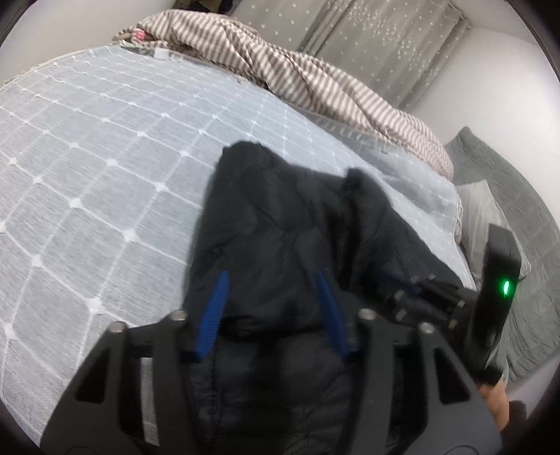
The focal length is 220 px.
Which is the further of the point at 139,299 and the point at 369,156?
the point at 369,156

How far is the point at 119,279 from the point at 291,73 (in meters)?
0.700

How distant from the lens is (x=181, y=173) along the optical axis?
21.5cm

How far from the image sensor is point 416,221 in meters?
0.555

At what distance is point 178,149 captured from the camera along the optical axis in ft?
0.772

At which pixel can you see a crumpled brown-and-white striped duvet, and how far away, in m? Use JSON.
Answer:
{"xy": [296, 70], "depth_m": 0.558}

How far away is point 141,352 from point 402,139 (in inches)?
33.58

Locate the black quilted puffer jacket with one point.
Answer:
[280,217]

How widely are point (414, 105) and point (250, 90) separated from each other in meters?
2.078

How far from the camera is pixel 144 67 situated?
35.6 centimetres

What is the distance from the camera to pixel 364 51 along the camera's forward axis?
133.2 cm

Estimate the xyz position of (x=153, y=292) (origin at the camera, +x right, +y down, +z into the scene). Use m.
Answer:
(-0.084, 0.049, 0.132)

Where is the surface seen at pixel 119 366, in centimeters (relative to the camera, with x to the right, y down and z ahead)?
(-4.9, 4.7, 4.5)

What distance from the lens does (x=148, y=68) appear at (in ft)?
1.178

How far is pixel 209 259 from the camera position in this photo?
0.147m

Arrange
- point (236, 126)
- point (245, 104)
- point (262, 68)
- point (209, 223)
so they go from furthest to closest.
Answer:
point (262, 68)
point (245, 104)
point (236, 126)
point (209, 223)

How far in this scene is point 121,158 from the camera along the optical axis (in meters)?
0.183

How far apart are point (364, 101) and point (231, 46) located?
476 mm

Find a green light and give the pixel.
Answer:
(506, 288)

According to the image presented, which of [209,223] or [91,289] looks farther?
[209,223]
